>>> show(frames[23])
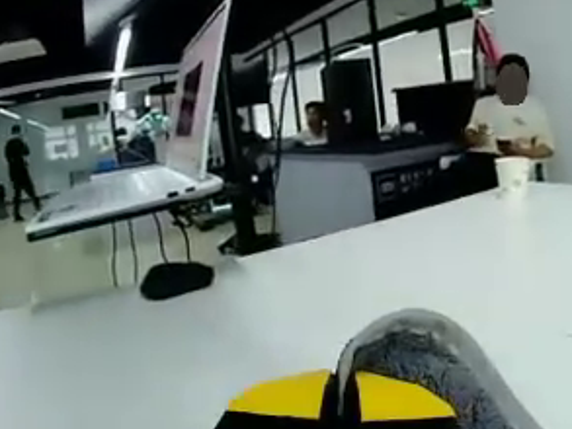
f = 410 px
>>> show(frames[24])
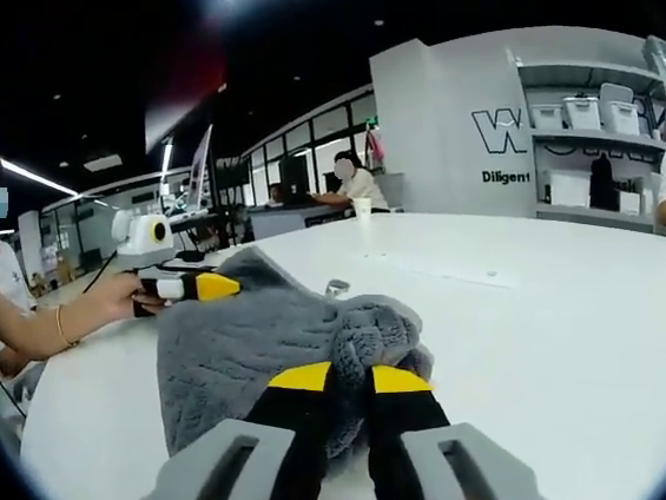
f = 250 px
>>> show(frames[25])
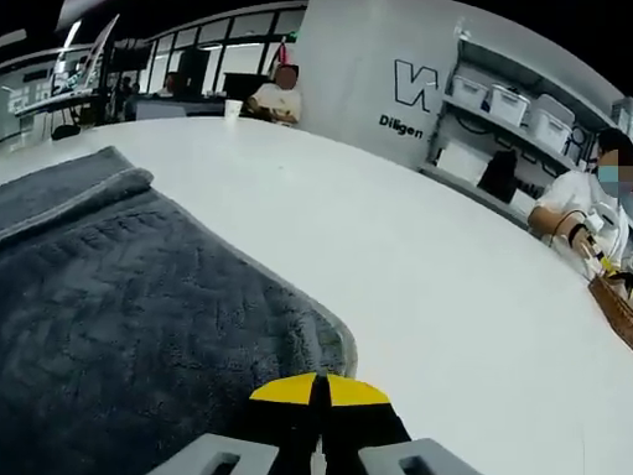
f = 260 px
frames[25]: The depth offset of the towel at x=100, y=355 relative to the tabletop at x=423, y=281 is -14.3 centimetres.
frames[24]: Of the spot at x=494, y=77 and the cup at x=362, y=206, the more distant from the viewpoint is the spot at x=494, y=77.
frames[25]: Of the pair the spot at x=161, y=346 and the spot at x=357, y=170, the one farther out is the spot at x=357, y=170.
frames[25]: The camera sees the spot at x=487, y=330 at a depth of 18.2 centimetres.
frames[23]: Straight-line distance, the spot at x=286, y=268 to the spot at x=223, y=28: 33.3 centimetres.
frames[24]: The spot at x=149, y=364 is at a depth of 18.0 centimetres.
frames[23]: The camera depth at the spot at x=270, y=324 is 40.6 centimetres.
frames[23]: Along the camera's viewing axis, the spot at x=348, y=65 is 267.9 centimetres out.
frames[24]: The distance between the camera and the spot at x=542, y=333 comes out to 15.0 centimetres.
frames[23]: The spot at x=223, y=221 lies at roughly 432.6 centimetres from the camera.
